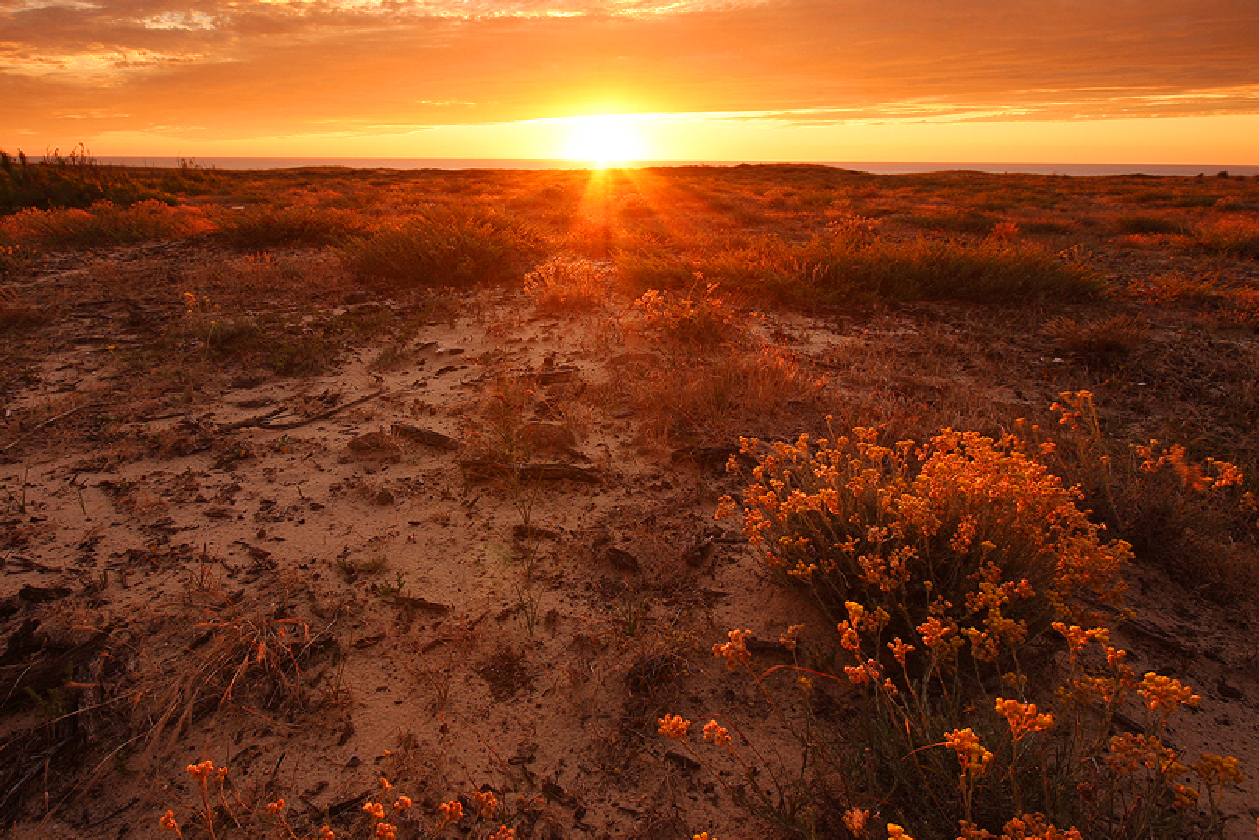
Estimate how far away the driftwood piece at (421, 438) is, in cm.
372.5
